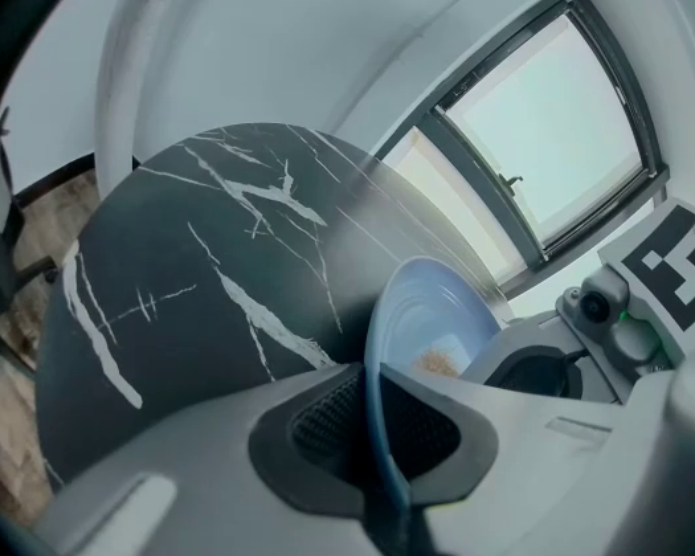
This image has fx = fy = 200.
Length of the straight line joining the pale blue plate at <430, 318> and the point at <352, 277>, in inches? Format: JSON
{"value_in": 3}
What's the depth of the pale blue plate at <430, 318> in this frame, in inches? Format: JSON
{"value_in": 7}
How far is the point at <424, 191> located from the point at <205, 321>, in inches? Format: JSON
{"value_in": 34}
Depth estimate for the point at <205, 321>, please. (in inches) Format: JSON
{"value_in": 3}
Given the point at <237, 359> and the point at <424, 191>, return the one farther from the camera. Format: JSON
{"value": "point at <424, 191>"}
